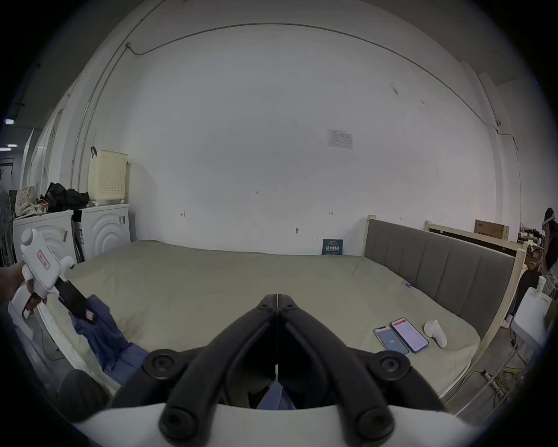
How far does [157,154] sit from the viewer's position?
1.19m

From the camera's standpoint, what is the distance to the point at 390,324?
1.411ft

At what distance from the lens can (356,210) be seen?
1.30 m

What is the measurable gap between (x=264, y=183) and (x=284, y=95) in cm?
81.5

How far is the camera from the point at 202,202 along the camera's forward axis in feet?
4.13

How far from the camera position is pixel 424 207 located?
1318mm

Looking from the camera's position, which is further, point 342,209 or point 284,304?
point 342,209

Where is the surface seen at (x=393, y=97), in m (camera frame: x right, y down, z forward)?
(1.238, -1.365, 1.152)

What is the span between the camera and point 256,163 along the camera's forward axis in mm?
1233

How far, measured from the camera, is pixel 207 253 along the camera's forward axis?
1.14 metres

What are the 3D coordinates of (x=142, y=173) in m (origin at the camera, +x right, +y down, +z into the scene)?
(-1.328, -0.493, 1.204)

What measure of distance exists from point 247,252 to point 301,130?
1.08 meters

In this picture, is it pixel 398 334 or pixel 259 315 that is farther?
pixel 398 334

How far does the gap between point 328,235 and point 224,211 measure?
34.20 inches

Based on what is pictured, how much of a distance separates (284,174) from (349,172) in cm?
54.6

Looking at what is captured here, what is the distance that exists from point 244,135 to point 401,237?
4.396ft

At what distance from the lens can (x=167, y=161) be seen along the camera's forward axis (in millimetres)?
1199

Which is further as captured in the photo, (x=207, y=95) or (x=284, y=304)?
(x=207, y=95)

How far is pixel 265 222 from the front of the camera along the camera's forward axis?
4.247 feet

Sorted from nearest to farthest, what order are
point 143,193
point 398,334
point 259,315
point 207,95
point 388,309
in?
1. point 259,315
2. point 398,334
3. point 388,309
4. point 207,95
5. point 143,193

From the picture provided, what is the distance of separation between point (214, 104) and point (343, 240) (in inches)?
64.88

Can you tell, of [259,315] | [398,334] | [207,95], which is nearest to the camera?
[259,315]

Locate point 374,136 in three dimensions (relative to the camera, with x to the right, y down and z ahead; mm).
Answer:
(876, -804, 1218)
